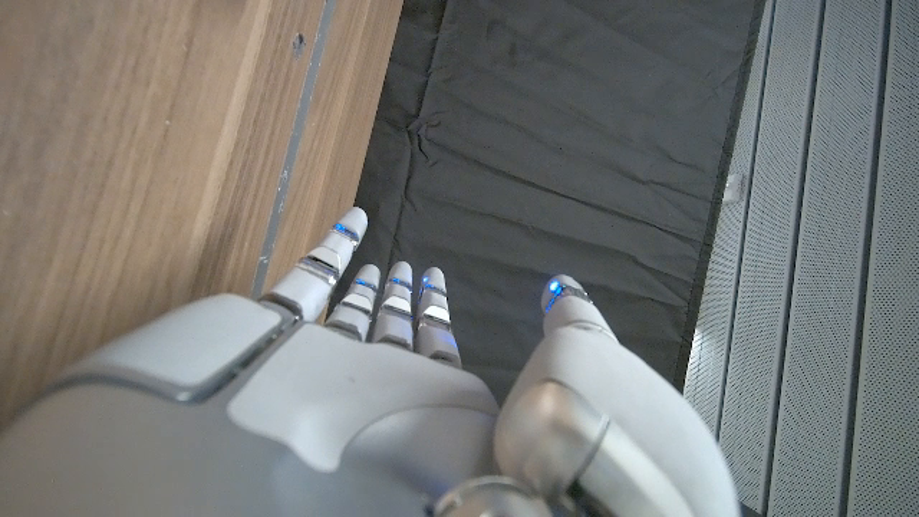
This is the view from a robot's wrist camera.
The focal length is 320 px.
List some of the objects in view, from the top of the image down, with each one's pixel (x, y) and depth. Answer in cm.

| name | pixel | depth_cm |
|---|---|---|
| black fabric sheet | [514, 145] | 69.2 |
| wooden panel | [323, 184] | 34.5 |
| perforated metal panel | [704, 385] | 141.8 |
| perforated metal panel | [747, 427] | 122.3 |

